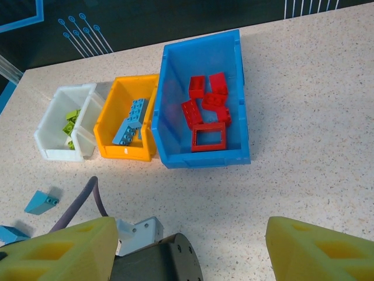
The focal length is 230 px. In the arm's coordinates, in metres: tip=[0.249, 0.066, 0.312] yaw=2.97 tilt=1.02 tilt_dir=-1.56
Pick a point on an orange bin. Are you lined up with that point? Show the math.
Orange bin: at (125, 153)
Where the gripper would land if it went straight down: (247, 264)
Offset right in the image ≈ -0.212 m
Offset up in the image ≈ 0.201 m
Image right, in the arm's axes = (cos(yaw), sin(yaw)) = (cos(2.97), sin(2.97)) = (-0.985, 0.171)
Image up, in the arm's axes = (-sin(yaw), cos(yaw)) = (-0.171, -0.985)
Move = offset right · image right + offset up · image up = -0.212 · (-0.985, 0.171) + 0.201 · (-0.171, -0.985) = (0.174, -0.234) m
Goal = tip + move = (0.249, 0.066) + (0.174, -0.234) = (0.423, -0.168) m
Length of the move = √(0.174² + (-0.234)²) = 0.292 m
Lined up (within 0.02 m)? 0.292 ≥ 0.02, so no
